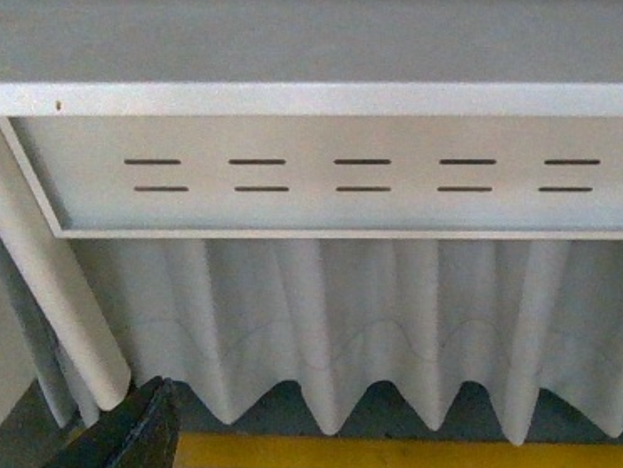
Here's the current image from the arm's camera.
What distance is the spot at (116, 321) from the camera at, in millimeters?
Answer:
760 mm
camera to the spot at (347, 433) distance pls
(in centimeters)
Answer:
83.2 cm
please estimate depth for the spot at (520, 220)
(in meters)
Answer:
0.581 m
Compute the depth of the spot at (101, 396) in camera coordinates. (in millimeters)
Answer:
709 mm
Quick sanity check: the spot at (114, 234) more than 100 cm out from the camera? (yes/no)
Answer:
no
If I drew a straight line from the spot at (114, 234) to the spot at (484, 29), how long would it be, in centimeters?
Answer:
35.5 cm
